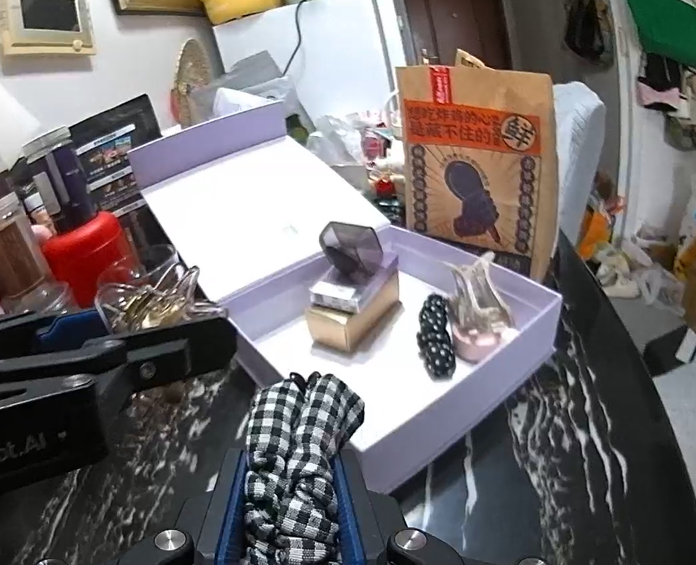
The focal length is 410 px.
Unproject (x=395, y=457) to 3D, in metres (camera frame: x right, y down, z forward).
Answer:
(0.031, 0.104, 0.230)

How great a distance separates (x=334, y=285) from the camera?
366 mm

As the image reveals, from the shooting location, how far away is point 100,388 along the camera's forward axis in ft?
0.251

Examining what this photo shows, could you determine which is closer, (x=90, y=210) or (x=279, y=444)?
(x=279, y=444)

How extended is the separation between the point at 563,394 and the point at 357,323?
0.626ft

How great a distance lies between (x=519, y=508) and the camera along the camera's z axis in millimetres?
218

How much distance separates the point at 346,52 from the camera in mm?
1008

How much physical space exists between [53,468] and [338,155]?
1.992 ft

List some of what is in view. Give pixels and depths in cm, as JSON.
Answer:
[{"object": "lilac box", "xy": [465, 405], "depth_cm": 26.1}, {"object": "gingham scrunchie", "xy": [296, 498], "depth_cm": 9.3}]

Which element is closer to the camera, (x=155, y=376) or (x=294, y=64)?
(x=155, y=376)

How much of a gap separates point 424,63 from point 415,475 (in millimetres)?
3941

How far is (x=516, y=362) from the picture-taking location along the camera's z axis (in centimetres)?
28.9

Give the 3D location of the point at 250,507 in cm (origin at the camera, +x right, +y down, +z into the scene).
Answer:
(-2.5, 5.8, 9.3)

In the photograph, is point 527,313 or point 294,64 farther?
point 294,64

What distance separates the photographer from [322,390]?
0.411ft

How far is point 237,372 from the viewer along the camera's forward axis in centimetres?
37.1

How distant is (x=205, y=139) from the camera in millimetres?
489

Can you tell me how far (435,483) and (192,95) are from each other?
78.2 cm
